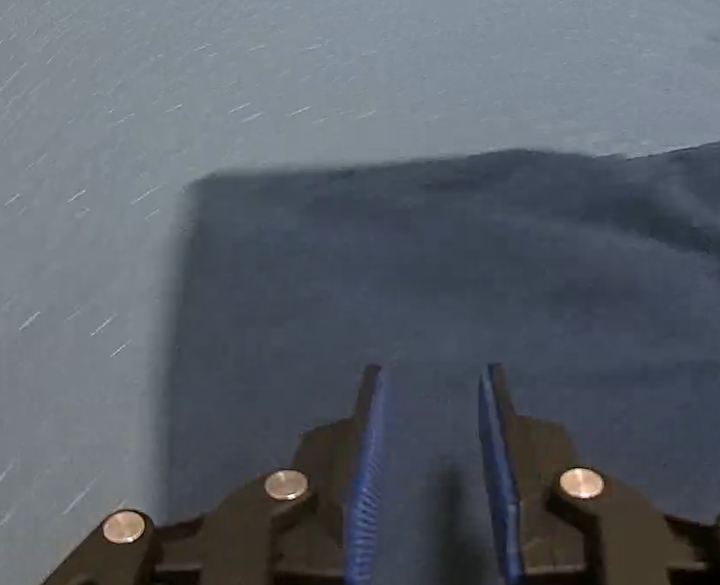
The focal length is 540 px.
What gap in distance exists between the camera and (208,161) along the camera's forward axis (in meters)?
0.27

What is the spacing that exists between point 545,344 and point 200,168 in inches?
7.32

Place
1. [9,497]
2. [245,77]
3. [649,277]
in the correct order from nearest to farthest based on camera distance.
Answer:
[9,497] < [649,277] < [245,77]

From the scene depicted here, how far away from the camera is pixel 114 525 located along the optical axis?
7.6 centimetres

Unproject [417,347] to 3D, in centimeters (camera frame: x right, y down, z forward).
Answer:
(2.1, 2.0, 20.0)

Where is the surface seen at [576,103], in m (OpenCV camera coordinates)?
(0.149, -0.132, 0.338)

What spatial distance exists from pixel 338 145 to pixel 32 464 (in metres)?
0.22

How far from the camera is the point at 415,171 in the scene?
0.26m

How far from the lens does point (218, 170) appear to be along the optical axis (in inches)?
10.41

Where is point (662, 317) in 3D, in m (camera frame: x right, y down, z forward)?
(0.133, 0.013, 0.213)

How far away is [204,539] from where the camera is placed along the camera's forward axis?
0.251ft

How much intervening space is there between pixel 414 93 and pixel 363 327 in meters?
0.18

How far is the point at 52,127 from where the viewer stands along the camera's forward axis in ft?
0.90

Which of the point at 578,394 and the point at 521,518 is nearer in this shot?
the point at 521,518

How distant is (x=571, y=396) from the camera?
19.0cm

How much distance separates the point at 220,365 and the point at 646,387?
0.17 m

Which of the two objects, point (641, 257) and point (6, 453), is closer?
point (6, 453)

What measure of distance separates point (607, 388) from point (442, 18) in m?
0.32

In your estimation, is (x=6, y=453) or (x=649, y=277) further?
(x=649, y=277)

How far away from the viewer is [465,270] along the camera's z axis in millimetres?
223

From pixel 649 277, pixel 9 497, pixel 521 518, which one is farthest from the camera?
pixel 649 277

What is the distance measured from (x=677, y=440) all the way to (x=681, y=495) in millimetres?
24

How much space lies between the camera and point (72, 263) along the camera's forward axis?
22.4cm
